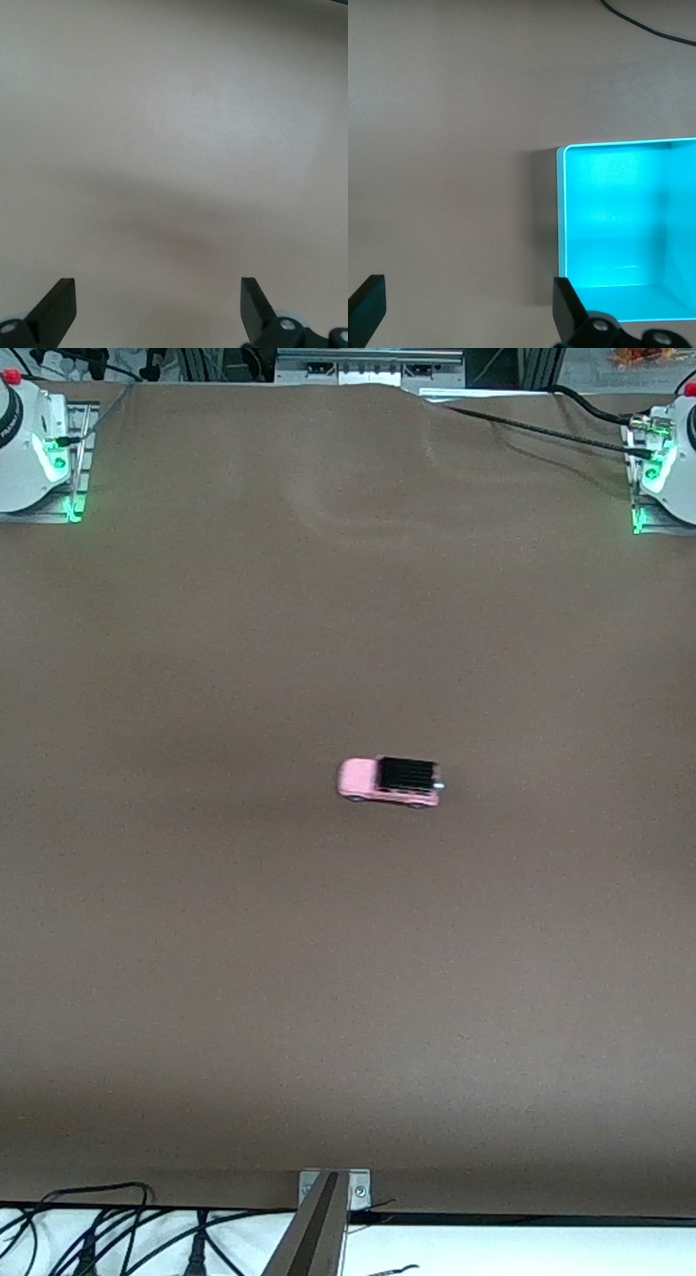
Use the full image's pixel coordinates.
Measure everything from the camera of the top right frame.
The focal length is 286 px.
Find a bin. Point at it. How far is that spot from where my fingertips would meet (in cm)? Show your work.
Where the fingertips would meet: pixel (471, 281), depth ≈ 16.4 cm
Bin: pixel (695, 221), depth ≈ 49.5 cm
Forward = object depth - fingertip depth = 49.5 - 16.4 = 33.1 cm
Right of the fingertips ≈ 37.0 cm
Down from the fingertips ≈ 1.6 cm
Distance = √(forward² + right² + down²) = √(33.1² + 37.0² + 1.6²) = 49.7 cm
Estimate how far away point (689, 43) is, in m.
0.51
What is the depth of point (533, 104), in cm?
53.5
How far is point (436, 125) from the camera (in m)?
0.55
